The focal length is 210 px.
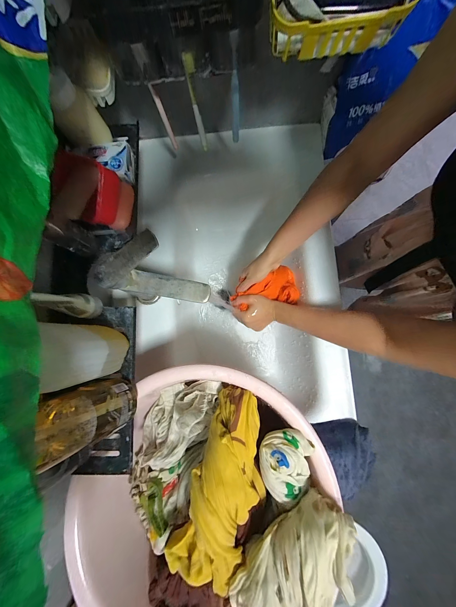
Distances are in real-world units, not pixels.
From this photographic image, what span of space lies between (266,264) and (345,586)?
17.37 inches

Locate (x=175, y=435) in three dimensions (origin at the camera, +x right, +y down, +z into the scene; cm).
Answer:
(-8.5, 21.5, 34.5)

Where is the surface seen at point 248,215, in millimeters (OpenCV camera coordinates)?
(61, -262, 628)

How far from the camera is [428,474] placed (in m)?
1.038

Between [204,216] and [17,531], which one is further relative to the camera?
[204,216]

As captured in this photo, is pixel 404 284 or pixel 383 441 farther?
pixel 383 441

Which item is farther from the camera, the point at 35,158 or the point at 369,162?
the point at 369,162

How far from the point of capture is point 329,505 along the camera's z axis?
0.262 m

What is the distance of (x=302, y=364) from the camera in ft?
1.605

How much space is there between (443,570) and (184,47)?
2.049 m

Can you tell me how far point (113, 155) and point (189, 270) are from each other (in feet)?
1.048

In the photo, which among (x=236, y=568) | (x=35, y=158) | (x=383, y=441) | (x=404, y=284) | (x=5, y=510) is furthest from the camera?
(x=383, y=441)

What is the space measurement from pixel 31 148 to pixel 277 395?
1.184 feet

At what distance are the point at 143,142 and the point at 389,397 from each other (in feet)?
5.158

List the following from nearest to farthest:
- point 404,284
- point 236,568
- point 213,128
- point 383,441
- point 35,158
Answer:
1. point 35,158
2. point 236,568
3. point 404,284
4. point 213,128
5. point 383,441

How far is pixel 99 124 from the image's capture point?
34.9 cm

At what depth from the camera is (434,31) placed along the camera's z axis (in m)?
0.347

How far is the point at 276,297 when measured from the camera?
1.639 feet

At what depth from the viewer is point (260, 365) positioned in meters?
0.577

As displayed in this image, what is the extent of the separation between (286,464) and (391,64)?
0.679m

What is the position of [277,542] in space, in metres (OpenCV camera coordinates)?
(0.060, 0.288, 0.255)

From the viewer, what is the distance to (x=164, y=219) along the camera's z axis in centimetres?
56.6

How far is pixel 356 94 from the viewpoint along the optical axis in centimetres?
41.0
